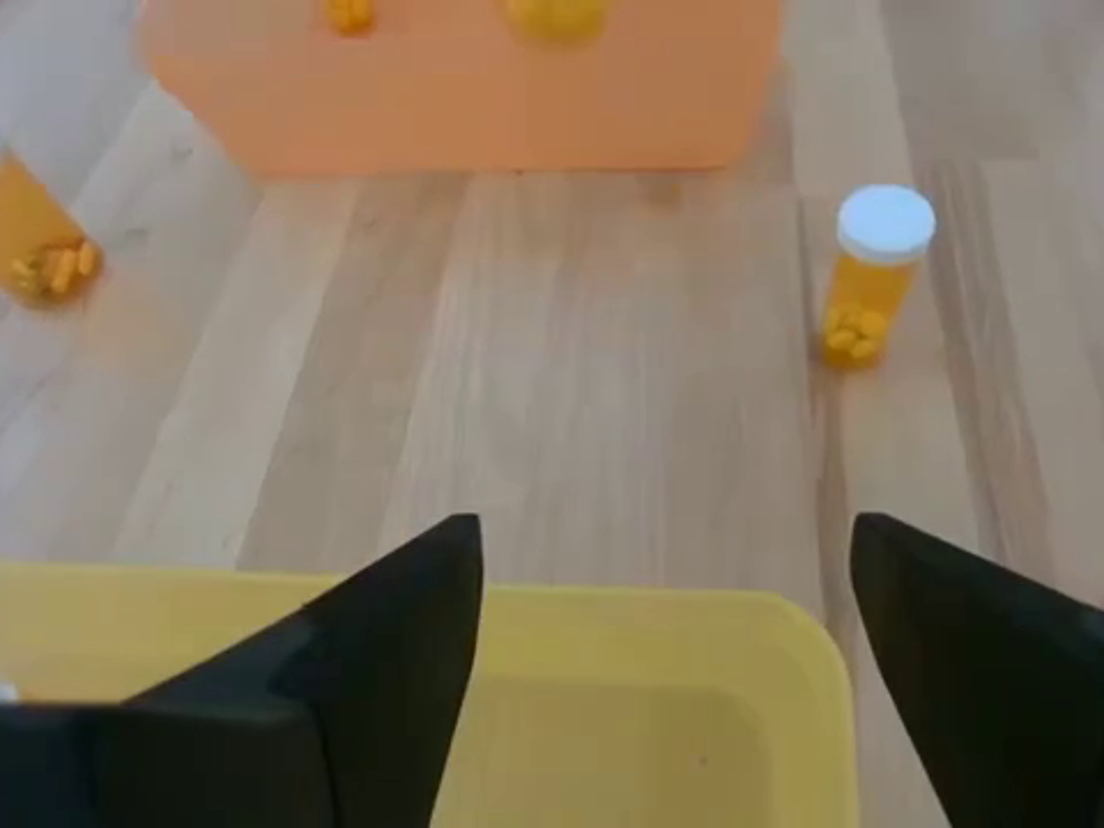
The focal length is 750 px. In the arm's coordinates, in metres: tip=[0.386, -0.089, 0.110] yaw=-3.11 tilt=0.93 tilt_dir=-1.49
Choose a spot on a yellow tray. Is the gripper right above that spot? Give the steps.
Yellow tray: pixel (656, 714)
Going straight down, the gripper lands at: (671, 716)
Offset right in the image ≈ -0.004 m
Offset up in the image ≈ 0.001 m
Image right, in the arm's axes = (cos(yaw), sin(yaw)) = (cos(-3.11), sin(-3.11)) = (-1.000, -0.032)
Image up, in the arm's axes = (-sin(yaw), cos(yaw)) = (0.032, -1.000)
Move = offset right × image right + offset up × image up = -0.004 × (-1.000, -0.032) + 0.001 × (0.032, -1.000) = (0.004, -0.001) m
Target = tip + move = (0.386, -0.089) + (0.004, -0.001) = (0.390, -0.090) m
Length of the move = √(0.004² + (-0.001)²) = 0.004 m
Lined up (within 0.02 m)? 0.004 < 0.02, so yes
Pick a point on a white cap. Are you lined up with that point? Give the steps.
White cap: pixel (886, 217)
Going straight down, the gripper lands at: (671, 716)
Offset right in the image ≈ 0.067 m
Offset up in the image ≈ 0.119 m
Image right, in the arm's axes = (cos(yaw), sin(yaw)) = (cos(-3.11), sin(-3.11)) = (-1.000, -0.032)
Image up, in the arm's axes = (-sin(yaw), cos(yaw)) = (0.032, -1.000)
Move = offset right × image right + offset up × image up = 0.067 × (-1.000, -0.032) + 0.119 × (0.032, -1.000) = (-0.063, -0.121) m
Target = tip + move = (0.386, -0.089) + (-0.063, -0.121) = (0.323, -0.210) m
Length of the move = √((-0.063)² + (-0.121)²) = 0.136 m
Lined up (within 0.02 m)? 0.136 ≥ 0.02, so no
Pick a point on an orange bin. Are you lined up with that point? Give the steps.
Orange bin: pixel (438, 93)
Going straight down, the gripper lands at: (671, 716)
Offset right in the image ≈ -0.079 m
Offset up in the image ≈ 0.220 m
Image right, in the arm's axes = (cos(yaw), sin(yaw)) = (cos(-3.11), sin(-3.11)) = (-1.000, -0.032)
Image up, in the arm's axes = (-sin(yaw), cos(yaw)) = (0.032, -1.000)
Move = offset right × image right + offset up × image up = -0.079 × (-1.000, -0.032) + 0.220 × (0.032, -1.000) = (0.086, -0.217) m
Target = tip + move = (0.386, -0.089) + (0.086, -0.217) = (0.472, -0.306) m
Length of the move = √(0.086² + (-0.217)²) = 0.233 m
Lined up (within 0.02 m)? 0.233 ≥ 0.02, so no
